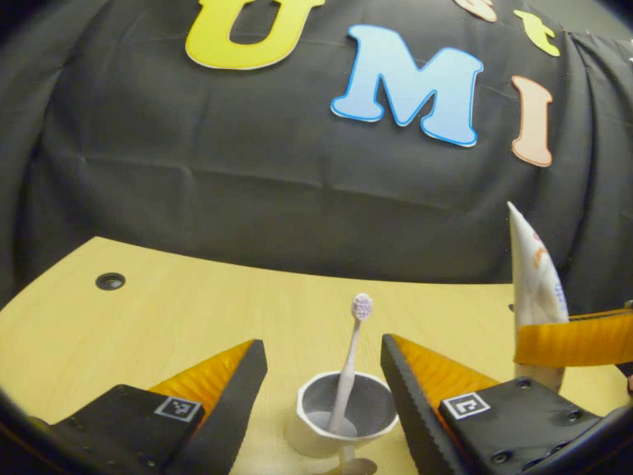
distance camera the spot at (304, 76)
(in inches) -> 18.7 in or so.
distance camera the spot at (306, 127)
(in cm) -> It's roughly 52.0 cm from the lens.
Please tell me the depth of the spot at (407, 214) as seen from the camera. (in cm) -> I'd say 63.0 cm.
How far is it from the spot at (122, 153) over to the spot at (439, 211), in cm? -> 82.8 cm or so.
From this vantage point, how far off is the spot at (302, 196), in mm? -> It's roughly 588 mm from the lens.
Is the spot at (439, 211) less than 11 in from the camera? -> No
